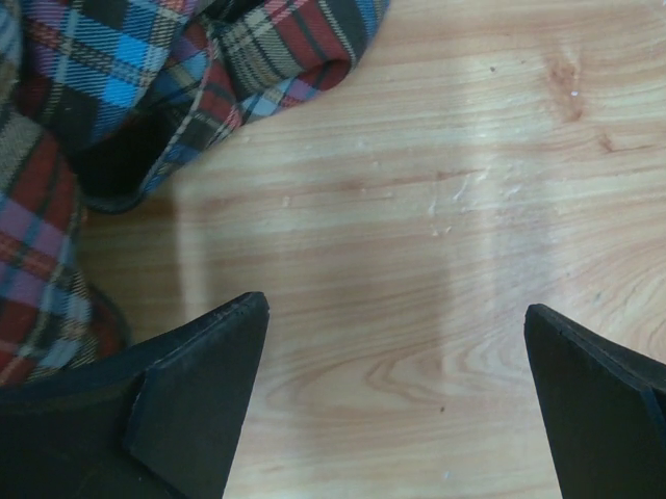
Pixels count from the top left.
- sideways offset the plaid cloth at x=21, y=156 vs gripper
(A) 85 millimetres left
(B) 85 millimetres right
- A
